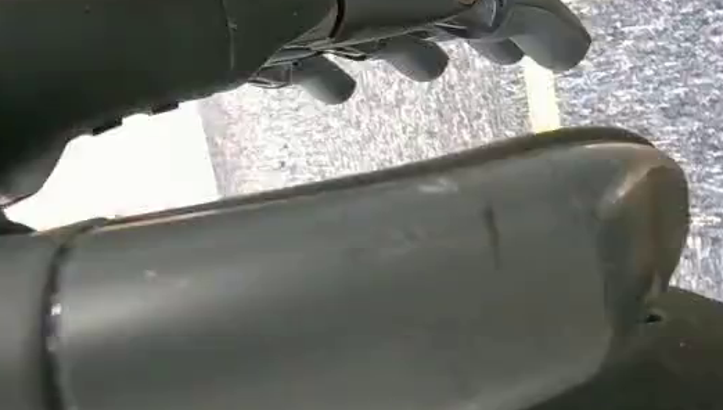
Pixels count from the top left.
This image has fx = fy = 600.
Taking the point at (689, 101) as the reference, the point at (234, 129) is farther away by 47.9 centimeters.
The camera is separated from the point at (459, 108) by 70.3 centimeters.
The point at (459, 108) and the point at (689, 101) sit about 25.6 centimeters from each other.
Looking through the camera, the point at (309, 121) is about 88.7 centimeters away.
For the point at (484, 110) versus the point at (682, 122), the deeper object is the point at (484, 110).
